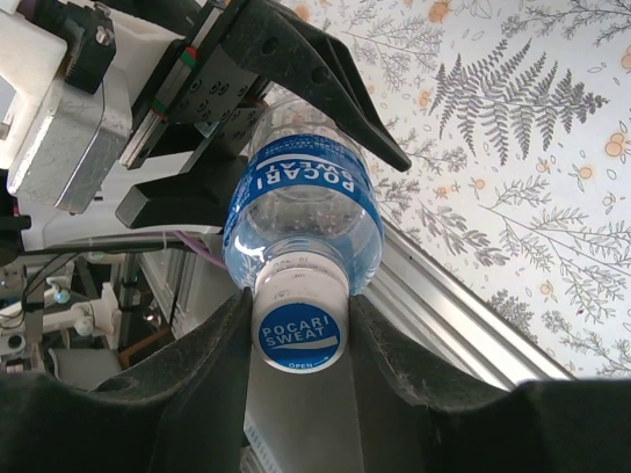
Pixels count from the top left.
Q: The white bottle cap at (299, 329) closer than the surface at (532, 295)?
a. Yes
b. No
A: a.
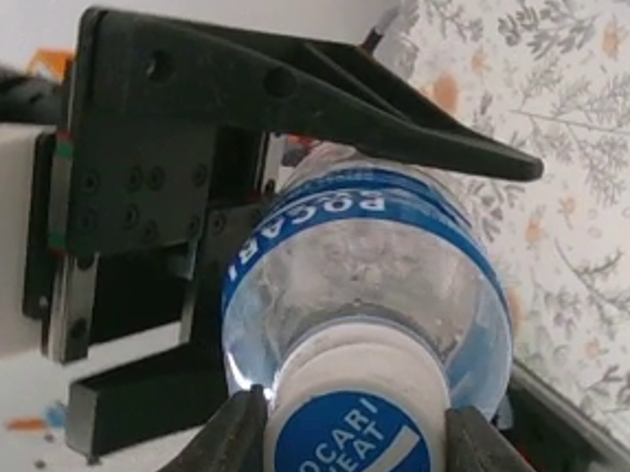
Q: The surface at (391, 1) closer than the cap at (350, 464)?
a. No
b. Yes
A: a.
